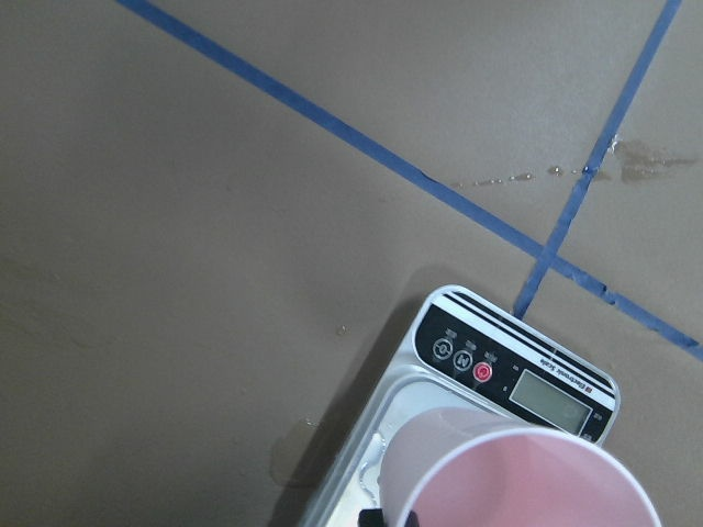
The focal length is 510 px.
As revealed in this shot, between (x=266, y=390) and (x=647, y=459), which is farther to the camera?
(x=647, y=459)

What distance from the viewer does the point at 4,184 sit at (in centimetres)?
28.3

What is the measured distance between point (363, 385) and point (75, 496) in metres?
0.177

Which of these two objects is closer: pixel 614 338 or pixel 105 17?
pixel 105 17

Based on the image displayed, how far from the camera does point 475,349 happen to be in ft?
1.028

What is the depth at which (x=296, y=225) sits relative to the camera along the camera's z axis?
312 millimetres

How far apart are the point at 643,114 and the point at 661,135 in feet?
0.067

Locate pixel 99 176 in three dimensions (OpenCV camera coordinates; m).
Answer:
(-0.144, -0.052, 0.292)

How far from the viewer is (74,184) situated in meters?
0.290

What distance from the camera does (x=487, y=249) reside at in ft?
1.096

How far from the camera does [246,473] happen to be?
308 millimetres

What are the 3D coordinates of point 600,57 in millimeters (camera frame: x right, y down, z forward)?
(169, -142, 347)

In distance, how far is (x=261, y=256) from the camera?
309 mm

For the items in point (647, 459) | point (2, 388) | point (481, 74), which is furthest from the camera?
point (647, 459)

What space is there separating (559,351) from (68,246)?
0.301 meters

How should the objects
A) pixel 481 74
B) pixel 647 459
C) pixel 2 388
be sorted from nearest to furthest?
pixel 2 388 → pixel 481 74 → pixel 647 459

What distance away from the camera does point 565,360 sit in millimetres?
323

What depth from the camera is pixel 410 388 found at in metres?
0.295

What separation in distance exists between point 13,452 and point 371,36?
323 mm

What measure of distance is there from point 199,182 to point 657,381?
0.336 m

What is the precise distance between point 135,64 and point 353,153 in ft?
0.446

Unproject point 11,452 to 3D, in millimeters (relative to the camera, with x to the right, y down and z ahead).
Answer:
(-191, 105, 285)

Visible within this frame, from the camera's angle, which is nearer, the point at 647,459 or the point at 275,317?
the point at 275,317
